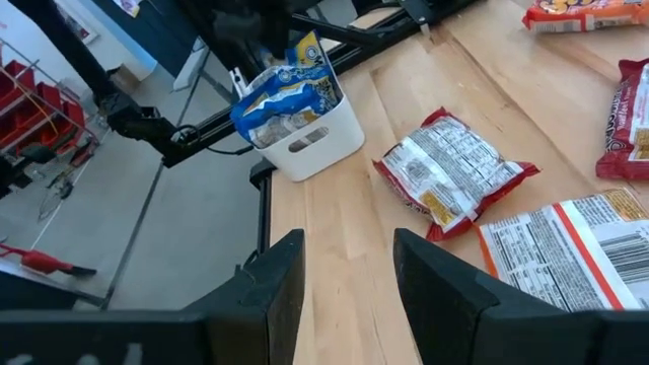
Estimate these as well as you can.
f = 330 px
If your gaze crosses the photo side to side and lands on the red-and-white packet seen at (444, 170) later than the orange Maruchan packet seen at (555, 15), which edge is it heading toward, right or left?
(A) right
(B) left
B
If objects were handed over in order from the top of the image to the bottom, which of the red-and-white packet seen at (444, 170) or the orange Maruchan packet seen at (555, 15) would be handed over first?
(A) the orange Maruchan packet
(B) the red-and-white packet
A
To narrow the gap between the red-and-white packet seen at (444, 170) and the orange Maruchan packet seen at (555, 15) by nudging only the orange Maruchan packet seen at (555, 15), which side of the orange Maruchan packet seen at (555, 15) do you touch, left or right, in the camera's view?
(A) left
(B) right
B
